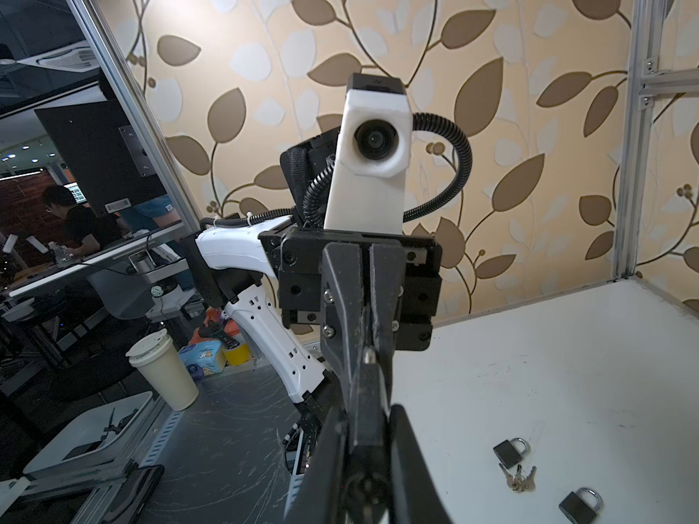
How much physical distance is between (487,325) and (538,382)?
0.586ft

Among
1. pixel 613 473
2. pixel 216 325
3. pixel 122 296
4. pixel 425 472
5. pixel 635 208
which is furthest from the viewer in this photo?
pixel 122 296

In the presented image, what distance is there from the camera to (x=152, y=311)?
1.338 m

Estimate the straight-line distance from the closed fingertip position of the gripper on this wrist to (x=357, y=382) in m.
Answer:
0.012

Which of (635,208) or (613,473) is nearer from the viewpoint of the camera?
(613,473)

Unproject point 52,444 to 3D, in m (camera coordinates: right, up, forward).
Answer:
(-1.096, -0.633, 1.187)

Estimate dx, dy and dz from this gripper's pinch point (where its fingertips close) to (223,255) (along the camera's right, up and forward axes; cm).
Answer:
(-17.5, 5.7, 31.7)

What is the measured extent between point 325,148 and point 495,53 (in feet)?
1.840

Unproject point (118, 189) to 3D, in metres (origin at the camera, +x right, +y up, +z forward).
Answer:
(-0.565, 0.169, 0.759)

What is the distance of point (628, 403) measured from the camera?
18.41 inches

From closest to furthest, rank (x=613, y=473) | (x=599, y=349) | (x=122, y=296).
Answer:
(x=613, y=473) → (x=599, y=349) → (x=122, y=296)

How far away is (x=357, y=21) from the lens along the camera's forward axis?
0.565 m

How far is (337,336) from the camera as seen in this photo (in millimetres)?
166

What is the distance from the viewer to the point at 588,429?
18.01 inches

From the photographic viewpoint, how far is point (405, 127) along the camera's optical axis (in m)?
0.139

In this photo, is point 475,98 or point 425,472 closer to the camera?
point 425,472

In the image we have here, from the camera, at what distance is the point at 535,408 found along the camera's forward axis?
513 millimetres

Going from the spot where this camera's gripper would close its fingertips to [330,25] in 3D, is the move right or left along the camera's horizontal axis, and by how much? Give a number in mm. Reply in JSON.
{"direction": "left", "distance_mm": 42}

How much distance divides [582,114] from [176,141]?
35.59 inches

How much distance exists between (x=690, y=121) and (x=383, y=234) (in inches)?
29.23

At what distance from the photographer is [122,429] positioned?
111.0 cm

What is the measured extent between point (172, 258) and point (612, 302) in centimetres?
112.7

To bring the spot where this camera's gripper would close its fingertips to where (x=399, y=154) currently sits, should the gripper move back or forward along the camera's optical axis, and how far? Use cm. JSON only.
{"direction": "forward", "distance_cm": 5.1}

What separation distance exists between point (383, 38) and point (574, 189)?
555mm

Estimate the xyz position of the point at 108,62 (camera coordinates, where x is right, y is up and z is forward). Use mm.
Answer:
(-470, 368, 600)

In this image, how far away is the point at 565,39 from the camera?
0.560 meters

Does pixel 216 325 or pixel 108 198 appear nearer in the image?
pixel 108 198
